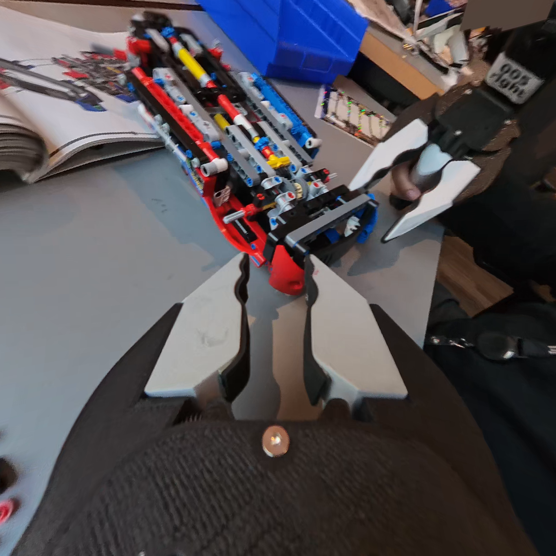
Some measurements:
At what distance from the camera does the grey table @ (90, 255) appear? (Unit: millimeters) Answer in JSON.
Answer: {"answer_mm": 162}
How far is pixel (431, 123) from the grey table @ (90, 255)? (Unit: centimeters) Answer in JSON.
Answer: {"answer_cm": 31.4}
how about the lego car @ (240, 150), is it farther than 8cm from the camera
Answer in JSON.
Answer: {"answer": true}
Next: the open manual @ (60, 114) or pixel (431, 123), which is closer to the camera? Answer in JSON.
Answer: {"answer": "open manual @ (60, 114)"}
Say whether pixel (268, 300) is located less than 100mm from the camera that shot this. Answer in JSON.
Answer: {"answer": false}
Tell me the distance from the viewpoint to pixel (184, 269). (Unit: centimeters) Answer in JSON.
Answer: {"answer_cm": 18.2}
